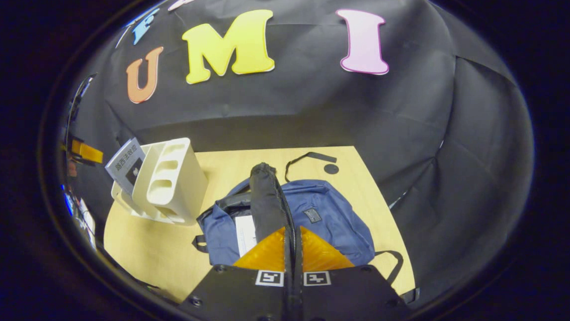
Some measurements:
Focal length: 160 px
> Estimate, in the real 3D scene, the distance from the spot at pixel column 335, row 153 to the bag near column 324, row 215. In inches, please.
Estimated: 14.6 in.
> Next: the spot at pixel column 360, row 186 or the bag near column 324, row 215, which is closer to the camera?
That's the bag near column 324, row 215.
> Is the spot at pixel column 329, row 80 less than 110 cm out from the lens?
Yes
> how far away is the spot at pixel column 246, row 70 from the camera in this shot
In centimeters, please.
Roughly 47.8 cm from the viewpoint.
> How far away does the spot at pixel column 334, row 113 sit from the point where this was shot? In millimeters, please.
561 mm or so.
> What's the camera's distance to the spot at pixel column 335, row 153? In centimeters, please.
67.4 cm.
